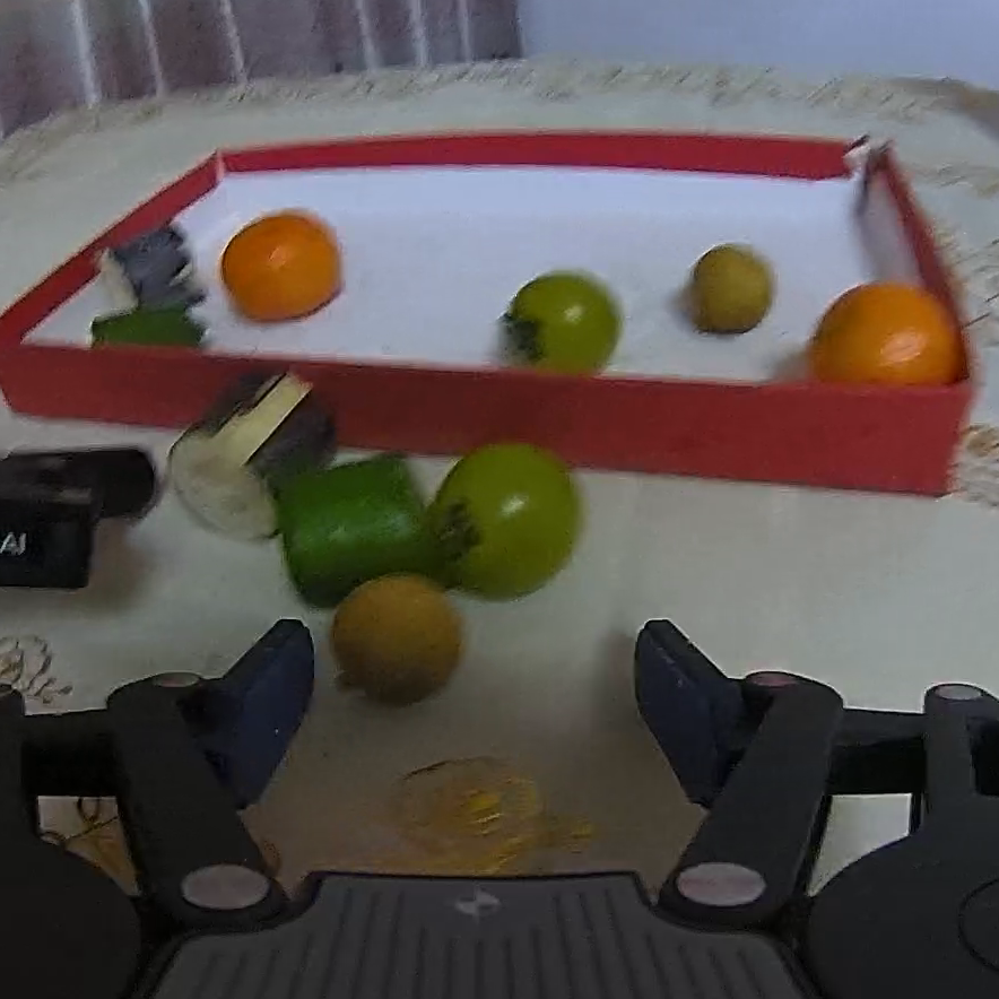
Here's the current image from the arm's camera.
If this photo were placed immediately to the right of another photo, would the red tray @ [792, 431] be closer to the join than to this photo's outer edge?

No

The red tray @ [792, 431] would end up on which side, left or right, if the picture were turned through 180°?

Left

